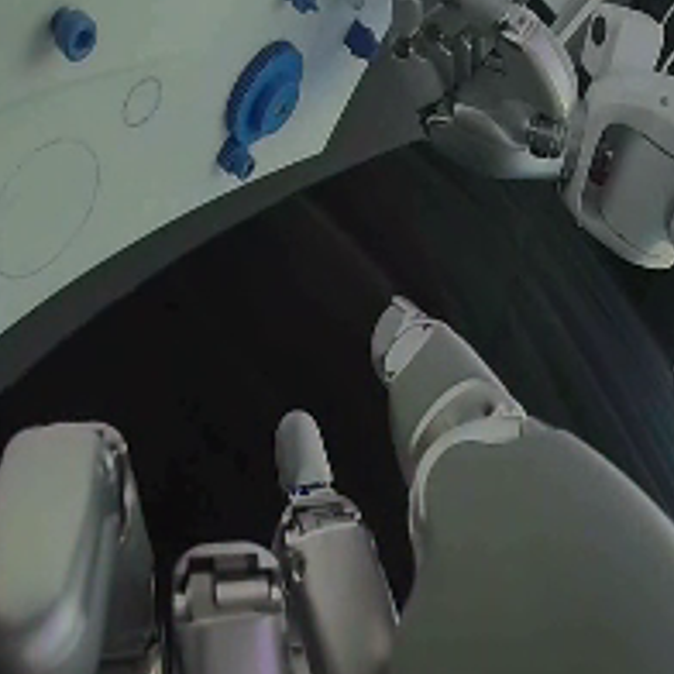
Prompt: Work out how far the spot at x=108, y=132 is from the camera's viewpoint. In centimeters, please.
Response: Estimated at 22.4 cm.

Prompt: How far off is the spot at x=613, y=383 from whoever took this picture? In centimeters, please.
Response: The spot at x=613, y=383 sits about 164.1 cm away.

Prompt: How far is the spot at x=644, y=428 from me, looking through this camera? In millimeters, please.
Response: The spot at x=644, y=428 sits about 1697 mm away.

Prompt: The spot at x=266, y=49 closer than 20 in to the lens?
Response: Yep.

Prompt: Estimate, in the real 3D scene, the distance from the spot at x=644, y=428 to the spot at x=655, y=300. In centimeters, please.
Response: About 129.5 cm apart.

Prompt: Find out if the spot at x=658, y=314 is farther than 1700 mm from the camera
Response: Yep.

